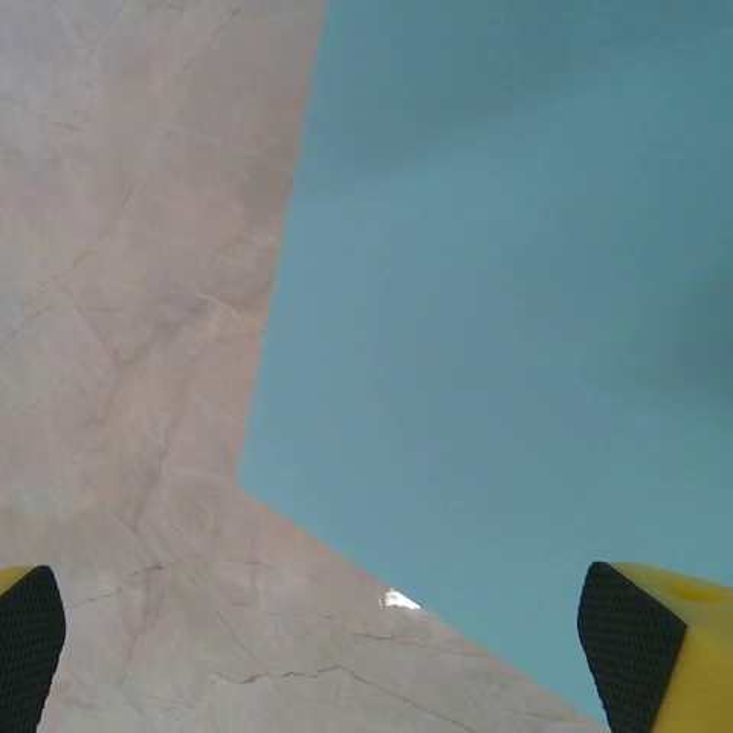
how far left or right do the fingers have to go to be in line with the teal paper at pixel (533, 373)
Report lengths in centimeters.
right: 4.7

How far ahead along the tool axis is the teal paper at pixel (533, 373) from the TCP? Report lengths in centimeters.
4.9

